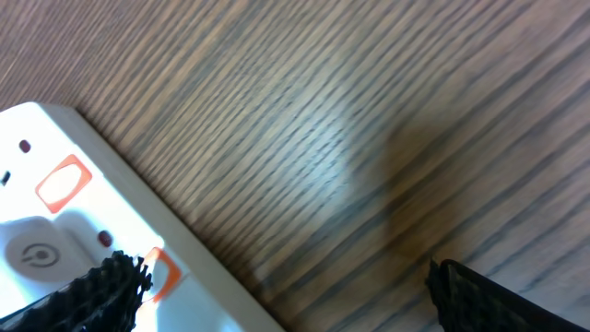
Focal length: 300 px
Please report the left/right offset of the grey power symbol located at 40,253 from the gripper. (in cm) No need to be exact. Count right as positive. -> -8
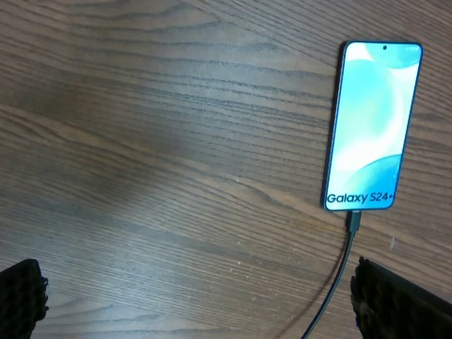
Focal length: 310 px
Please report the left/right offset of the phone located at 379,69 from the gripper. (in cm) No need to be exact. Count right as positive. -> +17
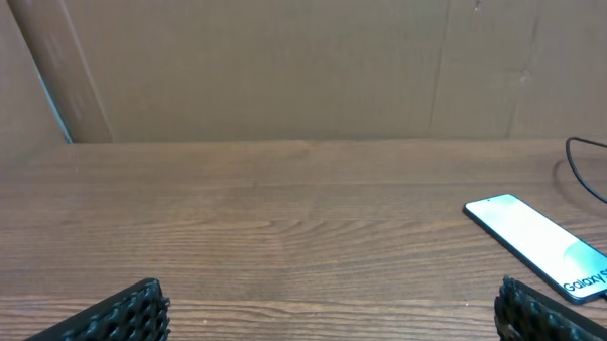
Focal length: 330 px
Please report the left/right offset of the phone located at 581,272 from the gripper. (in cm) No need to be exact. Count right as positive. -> +25
